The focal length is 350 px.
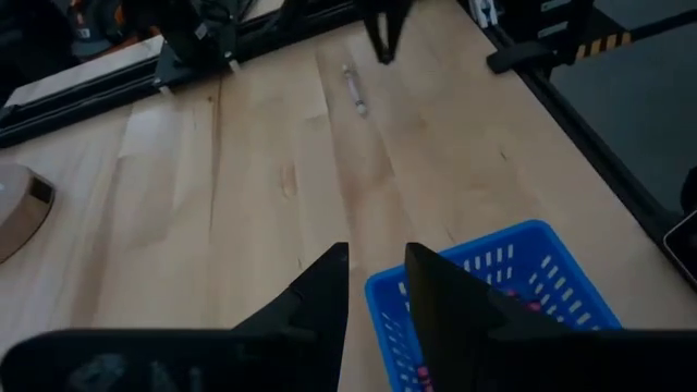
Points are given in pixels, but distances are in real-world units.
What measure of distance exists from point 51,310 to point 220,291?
0.181 meters

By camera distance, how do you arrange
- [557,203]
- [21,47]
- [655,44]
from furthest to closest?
1. [21,47]
2. [655,44]
3. [557,203]

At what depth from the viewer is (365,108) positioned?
378 mm

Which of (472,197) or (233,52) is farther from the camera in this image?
(233,52)

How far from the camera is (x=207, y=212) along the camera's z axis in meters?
0.353

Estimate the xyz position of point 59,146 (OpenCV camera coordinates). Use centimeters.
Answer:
(-41.8, -7.6, 50.1)

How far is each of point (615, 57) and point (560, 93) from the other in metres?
1.467

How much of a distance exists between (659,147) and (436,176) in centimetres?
125.5

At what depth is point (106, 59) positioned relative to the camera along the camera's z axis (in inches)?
24.04

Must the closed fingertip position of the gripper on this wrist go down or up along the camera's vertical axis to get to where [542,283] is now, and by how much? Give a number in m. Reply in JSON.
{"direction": "down", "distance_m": 0.033}

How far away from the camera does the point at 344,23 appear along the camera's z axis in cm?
48.4

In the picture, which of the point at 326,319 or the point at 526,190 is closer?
the point at 326,319

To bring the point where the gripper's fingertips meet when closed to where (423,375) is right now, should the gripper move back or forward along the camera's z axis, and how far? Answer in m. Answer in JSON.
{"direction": "forward", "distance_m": 0.108}

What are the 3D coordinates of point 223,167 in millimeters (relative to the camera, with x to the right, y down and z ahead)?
(-139, -35, 385)

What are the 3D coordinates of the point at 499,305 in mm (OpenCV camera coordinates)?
(28, 20, 67)

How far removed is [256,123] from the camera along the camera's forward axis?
0.412 meters

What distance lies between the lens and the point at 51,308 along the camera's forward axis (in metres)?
0.335

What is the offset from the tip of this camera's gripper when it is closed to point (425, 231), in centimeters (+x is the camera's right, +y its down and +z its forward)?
(4.9, 0.7, 17.1)

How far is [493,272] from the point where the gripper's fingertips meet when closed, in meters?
0.146

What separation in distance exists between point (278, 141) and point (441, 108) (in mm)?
175

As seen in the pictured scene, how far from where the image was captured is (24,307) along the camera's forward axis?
34.5 cm

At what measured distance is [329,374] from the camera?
0.067 m

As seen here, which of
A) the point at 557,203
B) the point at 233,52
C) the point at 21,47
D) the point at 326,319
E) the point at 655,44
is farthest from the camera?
the point at 21,47

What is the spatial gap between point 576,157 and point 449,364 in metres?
0.273

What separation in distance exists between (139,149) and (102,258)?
153mm

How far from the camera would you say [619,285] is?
0.224 metres

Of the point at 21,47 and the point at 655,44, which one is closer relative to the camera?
the point at 655,44
